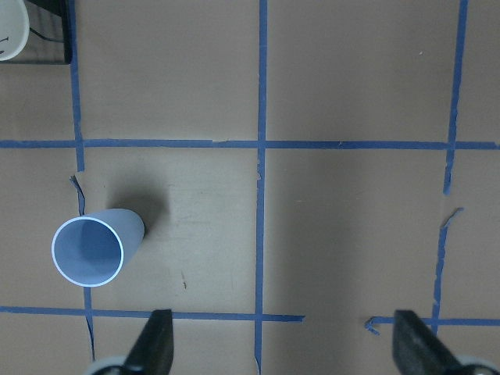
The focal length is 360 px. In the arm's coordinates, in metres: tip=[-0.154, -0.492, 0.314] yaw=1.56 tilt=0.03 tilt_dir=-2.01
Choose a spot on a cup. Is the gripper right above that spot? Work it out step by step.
Cup: at (94, 244)
Spot straight below the gripper: (271, 208)
Gap right in the picture ≈ -0.226 m
Gap up in the picture ≈ -0.038 m
Picture right, in the arm's axes = (cos(yaw), sin(yaw)) = (cos(1.56), sin(1.56)) = (0.011, 1.000)
Picture up, in the arm's axes = (-sin(yaw), cos(yaw)) = (-1.000, 0.011)
Move = gap right · picture right + gap up · picture up = -0.226 · (0.011, 1.000) + (-0.038) · (-1.000, 0.011) = (0.036, -0.226) m
New position = tip + move = (-0.154, -0.492) + (0.036, -0.226) = (-0.118, -0.718) m
Distance to move = √(0.036² + (-0.226)²) = 0.229 m
Lined up (within 0.02 m)? 0.229 ≥ 0.02, so no
